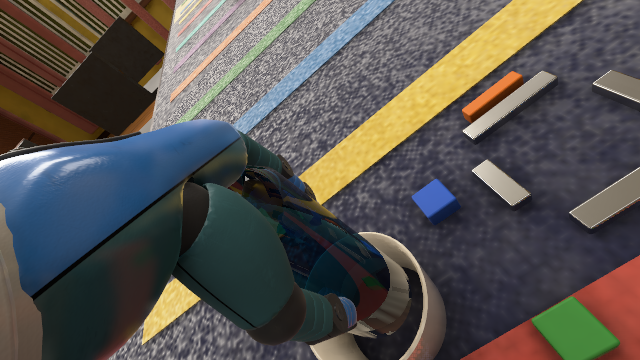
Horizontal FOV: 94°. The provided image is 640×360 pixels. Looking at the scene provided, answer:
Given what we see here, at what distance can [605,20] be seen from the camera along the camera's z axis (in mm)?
283

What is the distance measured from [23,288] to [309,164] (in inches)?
15.35

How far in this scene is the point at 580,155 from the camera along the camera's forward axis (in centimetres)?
23.9

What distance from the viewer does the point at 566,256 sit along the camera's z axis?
0.213m

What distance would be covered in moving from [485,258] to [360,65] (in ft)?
1.155

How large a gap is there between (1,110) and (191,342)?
6.161 metres

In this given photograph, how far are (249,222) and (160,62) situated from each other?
18.160ft

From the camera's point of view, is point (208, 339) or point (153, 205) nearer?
point (153, 205)

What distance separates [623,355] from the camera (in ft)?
0.566

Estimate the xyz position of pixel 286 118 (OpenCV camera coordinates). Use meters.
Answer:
(-0.060, -0.109, 0.534)

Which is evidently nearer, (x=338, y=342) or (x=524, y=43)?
(x=338, y=342)

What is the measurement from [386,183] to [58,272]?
1.020ft

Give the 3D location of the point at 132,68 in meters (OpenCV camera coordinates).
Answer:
(-1.982, -1.179, 3.174)

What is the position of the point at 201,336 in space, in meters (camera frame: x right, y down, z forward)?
(-0.151, 0.200, 0.384)

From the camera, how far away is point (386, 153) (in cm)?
35.3

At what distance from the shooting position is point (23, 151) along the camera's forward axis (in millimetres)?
62

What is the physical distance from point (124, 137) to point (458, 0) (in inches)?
19.02

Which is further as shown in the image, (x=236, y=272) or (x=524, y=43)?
(x=524, y=43)

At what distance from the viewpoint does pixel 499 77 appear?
32.0 centimetres

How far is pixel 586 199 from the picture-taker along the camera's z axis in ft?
0.731

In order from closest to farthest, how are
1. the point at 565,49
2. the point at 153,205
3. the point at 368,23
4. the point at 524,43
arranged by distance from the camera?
1. the point at 153,205
2. the point at 565,49
3. the point at 524,43
4. the point at 368,23

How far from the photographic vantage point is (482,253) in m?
0.245

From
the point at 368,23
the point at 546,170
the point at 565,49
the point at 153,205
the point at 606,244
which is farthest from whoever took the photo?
the point at 368,23
